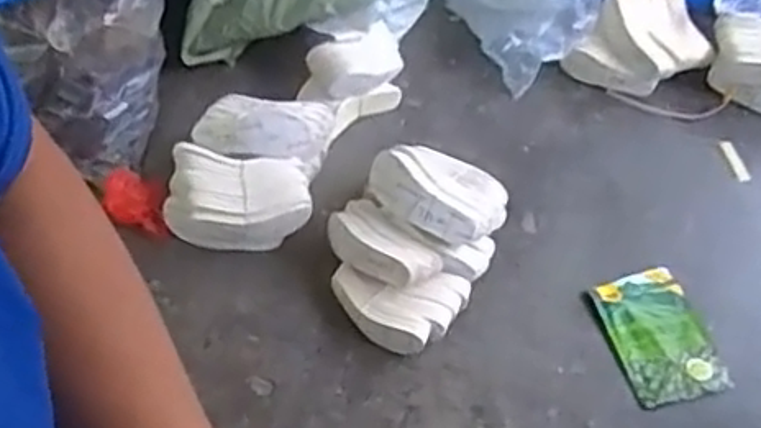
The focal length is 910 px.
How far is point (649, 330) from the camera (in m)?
1.618
